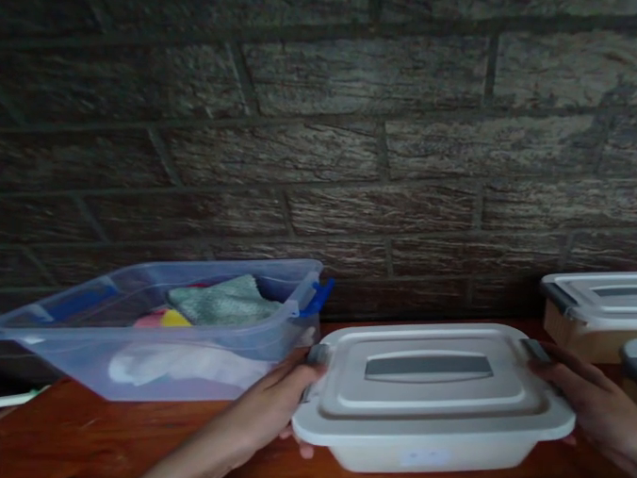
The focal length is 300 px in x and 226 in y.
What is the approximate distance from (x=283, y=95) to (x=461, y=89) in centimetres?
22.9

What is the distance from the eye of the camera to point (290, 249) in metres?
0.555

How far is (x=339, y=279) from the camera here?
1.838 ft

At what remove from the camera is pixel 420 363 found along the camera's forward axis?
0.263 m

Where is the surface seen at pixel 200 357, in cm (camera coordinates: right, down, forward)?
(-15.3, 21.6, 43.7)

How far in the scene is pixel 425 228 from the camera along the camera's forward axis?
47.7 centimetres

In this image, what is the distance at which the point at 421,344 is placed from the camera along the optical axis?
294mm

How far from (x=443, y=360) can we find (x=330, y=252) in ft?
1.059

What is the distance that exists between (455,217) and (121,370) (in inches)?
21.73

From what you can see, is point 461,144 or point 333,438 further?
point 461,144

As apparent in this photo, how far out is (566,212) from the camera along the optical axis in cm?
40.4

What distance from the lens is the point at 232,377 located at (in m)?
0.412

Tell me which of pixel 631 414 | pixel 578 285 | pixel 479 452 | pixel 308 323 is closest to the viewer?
pixel 631 414

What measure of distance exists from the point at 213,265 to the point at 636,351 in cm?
61.4

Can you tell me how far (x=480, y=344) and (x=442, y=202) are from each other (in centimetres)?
29.2

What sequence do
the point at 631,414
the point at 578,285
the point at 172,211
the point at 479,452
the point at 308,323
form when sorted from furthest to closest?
the point at 172,211, the point at 308,323, the point at 578,285, the point at 479,452, the point at 631,414

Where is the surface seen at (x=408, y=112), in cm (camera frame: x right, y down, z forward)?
(12.4, -22.3, 41.8)

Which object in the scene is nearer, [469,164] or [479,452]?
[479,452]

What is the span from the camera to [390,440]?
0.689 ft

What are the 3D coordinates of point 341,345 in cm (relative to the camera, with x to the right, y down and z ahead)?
(2.5, 15.8, 32.2)

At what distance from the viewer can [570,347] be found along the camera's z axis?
338 mm

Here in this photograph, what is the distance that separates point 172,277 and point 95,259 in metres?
0.169

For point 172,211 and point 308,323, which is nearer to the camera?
point 308,323
